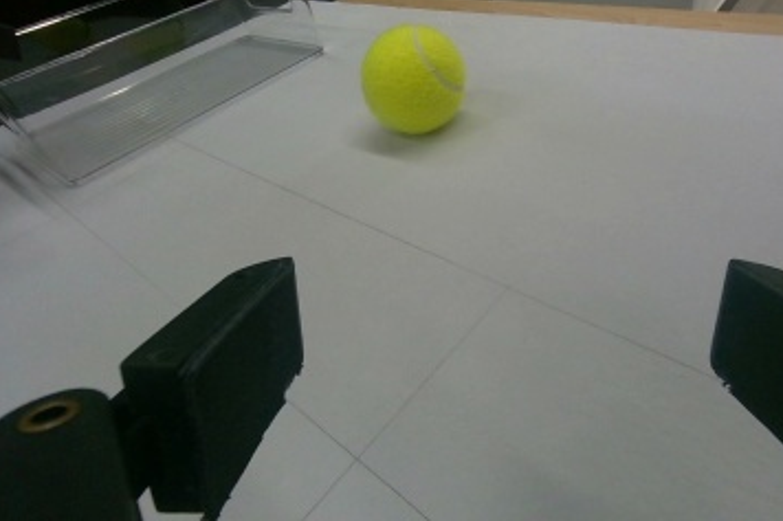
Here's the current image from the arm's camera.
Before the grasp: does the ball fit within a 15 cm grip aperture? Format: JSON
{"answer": true}
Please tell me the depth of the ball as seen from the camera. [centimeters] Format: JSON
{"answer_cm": 28.3}
